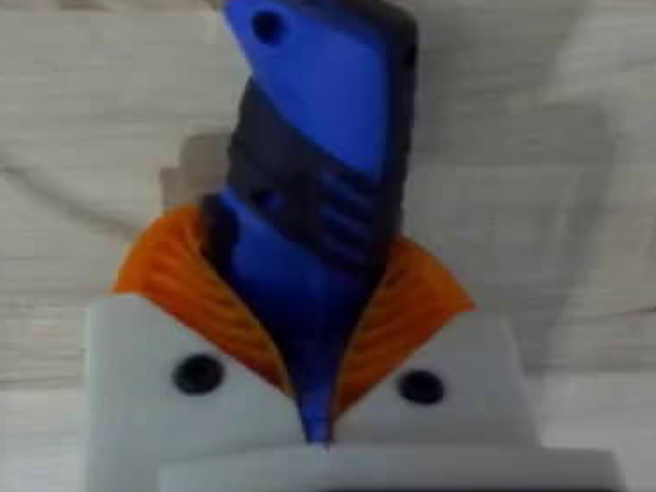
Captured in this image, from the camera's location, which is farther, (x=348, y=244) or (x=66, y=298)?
(x=66, y=298)

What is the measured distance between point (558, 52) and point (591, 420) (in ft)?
0.54

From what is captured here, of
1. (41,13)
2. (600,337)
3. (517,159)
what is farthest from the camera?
(600,337)

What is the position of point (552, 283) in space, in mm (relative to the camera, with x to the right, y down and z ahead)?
(76, 12, 223)

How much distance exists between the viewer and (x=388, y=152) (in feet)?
0.55

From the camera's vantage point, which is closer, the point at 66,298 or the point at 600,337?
the point at 66,298

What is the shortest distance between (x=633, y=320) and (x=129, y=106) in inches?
7.38

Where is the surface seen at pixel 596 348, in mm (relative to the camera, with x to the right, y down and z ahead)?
(99, 38, 244)

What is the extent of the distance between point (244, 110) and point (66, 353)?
11.4 centimetres

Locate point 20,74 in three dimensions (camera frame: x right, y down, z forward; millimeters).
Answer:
(-80, -44, 163)

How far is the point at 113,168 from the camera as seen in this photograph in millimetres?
182

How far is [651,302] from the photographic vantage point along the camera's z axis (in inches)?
9.16

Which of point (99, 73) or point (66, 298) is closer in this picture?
point (99, 73)

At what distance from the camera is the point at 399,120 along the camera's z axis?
16.6cm

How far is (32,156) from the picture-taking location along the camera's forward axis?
0.581 ft

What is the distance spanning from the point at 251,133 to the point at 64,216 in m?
0.07

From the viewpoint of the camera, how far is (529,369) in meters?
0.25

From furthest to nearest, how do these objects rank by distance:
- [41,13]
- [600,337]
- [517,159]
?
[600,337] > [517,159] > [41,13]

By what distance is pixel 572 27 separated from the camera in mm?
169

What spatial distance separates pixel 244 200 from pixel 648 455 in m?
0.22

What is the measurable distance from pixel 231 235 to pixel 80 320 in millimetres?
74

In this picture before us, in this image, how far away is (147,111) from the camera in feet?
0.56

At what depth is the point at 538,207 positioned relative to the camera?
20.3cm
